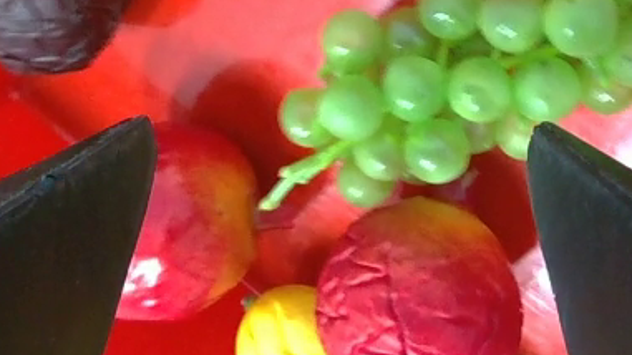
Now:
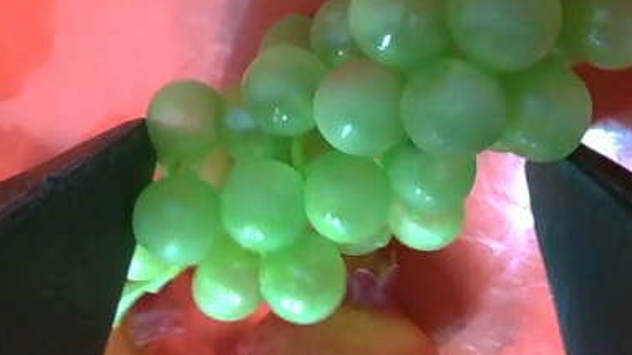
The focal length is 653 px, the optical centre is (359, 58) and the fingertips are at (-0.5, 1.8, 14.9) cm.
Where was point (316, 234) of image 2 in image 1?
[449, 117]
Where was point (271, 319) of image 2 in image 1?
[377, 208]
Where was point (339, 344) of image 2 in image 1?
[430, 216]
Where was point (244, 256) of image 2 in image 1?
[394, 129]
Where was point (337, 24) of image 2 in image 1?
out of view
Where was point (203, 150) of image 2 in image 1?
[364, 58]
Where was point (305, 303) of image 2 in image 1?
[436, 165]
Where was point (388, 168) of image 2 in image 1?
[514, 78]
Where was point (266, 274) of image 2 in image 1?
[410, 140]
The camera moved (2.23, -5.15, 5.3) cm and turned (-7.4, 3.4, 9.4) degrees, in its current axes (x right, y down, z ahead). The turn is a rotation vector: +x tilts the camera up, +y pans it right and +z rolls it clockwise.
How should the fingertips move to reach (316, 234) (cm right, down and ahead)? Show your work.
In image 1: (449, 117)
Lens distortion: small
With the camera's turn undone = (449, 117) rotated by (7.4, -3.4, -9.4) degrees = (411, 21)
Parallax in y = 21 - 234 = -213 px
Pixels from centre = 21 - 58 = -37 px
Depth = (focal length * move down - pixels from centre * move ahead) / parallax = (653 * (-5.15) - (-37) * 5.3) / (-213) = (-3362.95 - (-196.1)) / (-213) = -3166.85 / (-213) = 14.9 cm
Right of the camera = (x - centre x) * depth / focal length = (316 - 359) * 14.9 / 653 = -1.0 cm
Down from the camera = (y - centre y) * depth / focal length = (234 - 58) * 14.9 / 653 = 4.0 cm
From the fingertips = (right, down, depth) - fingertips = (-1.0, 4.0, 14.9) - (-0.5, 1.8, 14.9) = (-0.5, 2.2, 0.0) cm
Between the fingers? maybe
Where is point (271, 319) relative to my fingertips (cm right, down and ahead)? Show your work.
In image 1: (377, 208)
Lens distortion: small
With the camera's turn undone = (377, 208) rotated by (7.4, -3.4, -9.4) degrees = (355, 120)
Parallax in y = 120 - 319 = -199 px
Pixels from centre = 120 - 58 = 62 px
Depth = (focal length * move down - pixels from centre * move ahead) / parallax = (653 * (-5.15) - 62 * 5.3) / (-199) = (-3362.95 - 328.6) / (-199) = -3691.55 / (-199) = 18.6 cm
Right of the camera = (x - centre x) * depth / focal length = (271 - 359) * 18.6 / 653 = -2.5 cm
Down from the camera = (y - centre y) * depth / focal length = (319 - 58) * 18.6 / 653 = 7.4 cm
From the fingertips = (right, down, depth) - fingertips = (-2.5, 7.4, 18.6) - (-0.5, 1.8, 14.9) = (-2.0, 5.6, 3.7) cm
Between the fingers? no
